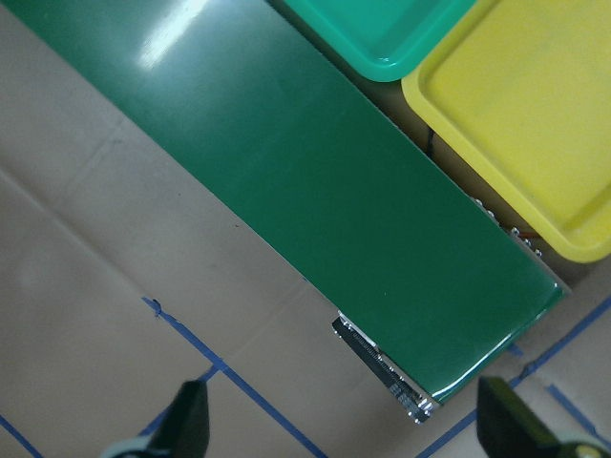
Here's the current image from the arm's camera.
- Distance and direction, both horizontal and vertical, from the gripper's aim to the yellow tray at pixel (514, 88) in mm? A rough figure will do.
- right by 183 millimetres and up by 168 millimetres
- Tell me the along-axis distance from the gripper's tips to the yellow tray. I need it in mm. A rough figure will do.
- around 274 millimetres
